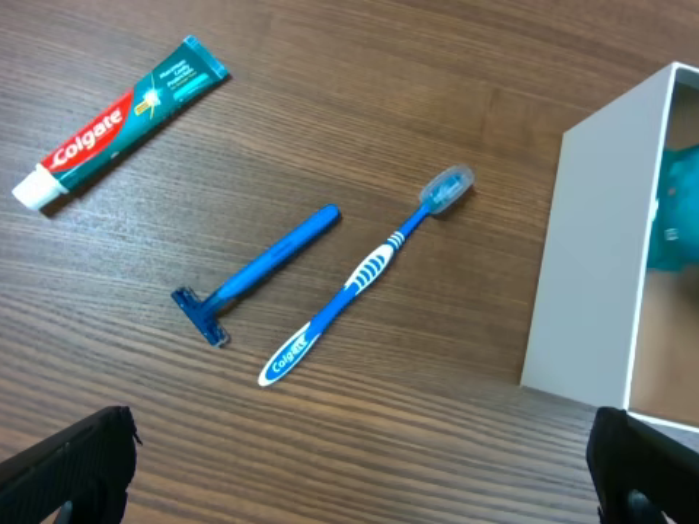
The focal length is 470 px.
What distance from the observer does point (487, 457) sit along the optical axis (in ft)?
0.998

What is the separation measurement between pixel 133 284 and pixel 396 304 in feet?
0.536

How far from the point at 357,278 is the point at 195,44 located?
7.19 inches

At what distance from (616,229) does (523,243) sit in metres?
0.081

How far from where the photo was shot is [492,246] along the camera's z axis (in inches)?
12.67

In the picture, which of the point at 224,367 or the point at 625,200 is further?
the point at 224,367

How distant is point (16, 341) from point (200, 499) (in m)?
0.141

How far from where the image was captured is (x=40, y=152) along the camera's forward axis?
0.954 ft

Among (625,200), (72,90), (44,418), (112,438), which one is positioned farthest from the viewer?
(72,90)

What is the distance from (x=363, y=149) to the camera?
31.8 centimetres

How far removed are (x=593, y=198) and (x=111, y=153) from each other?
289 millimetres

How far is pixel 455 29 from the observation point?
338 millimetres

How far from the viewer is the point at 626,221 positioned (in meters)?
0.240

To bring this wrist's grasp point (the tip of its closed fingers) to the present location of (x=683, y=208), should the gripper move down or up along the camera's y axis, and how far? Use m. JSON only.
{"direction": "up", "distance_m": 0.061}

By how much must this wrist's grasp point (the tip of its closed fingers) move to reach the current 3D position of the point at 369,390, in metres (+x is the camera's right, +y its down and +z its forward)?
(0.010, 0.048, 0.204)

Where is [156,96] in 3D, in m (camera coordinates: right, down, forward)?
(-0.117, -0.101, 0.291)

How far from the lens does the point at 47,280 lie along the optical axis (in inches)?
11.13

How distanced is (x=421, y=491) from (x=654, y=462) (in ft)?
0.824

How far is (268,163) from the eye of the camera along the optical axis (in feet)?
1.013

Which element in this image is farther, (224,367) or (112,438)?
(224,367)

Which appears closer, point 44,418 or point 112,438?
point 112,438

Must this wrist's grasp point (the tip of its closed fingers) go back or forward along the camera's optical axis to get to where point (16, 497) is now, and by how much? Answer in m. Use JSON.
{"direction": "back", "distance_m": 0.029}

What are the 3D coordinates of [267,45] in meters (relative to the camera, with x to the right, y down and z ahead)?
(-0.055, -0.145, 0.318)

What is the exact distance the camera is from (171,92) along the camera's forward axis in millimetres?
294

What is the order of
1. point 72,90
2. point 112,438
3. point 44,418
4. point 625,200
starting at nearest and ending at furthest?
point 112,438 < point 625,200 < point 44,418 < point 72,90

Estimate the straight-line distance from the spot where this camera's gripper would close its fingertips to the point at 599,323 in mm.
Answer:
197

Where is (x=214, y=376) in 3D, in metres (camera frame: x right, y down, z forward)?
(-0.081, 0.069, 0.289)
